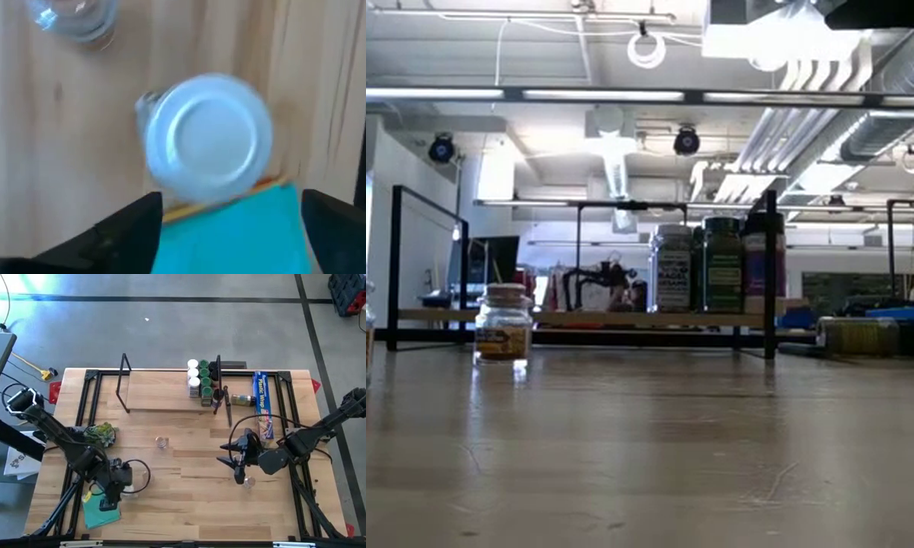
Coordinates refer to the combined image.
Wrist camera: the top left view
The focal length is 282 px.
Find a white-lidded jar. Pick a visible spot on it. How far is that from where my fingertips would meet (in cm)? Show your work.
Where the fingertips would meet: pixel (228, 201), depth ≈ 11.0 cm
White-lidded jar: pixel (208, 139), depth ≈ 9.4 cm
Ahead = object depth - fingertip depth = 9.4 - 11.0 = -1.6 cm
Right of the fingertips ≈ -0.8 cm
Down from the fingertips ≈ -2.4 cm
Distance = √(ahead² + right² + down²) = √((-1.6)² + (-0.8)² + (-2.4)²) = 3.0 cm
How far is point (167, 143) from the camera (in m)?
0.091
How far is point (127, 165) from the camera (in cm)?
19.6
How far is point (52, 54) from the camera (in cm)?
17.2
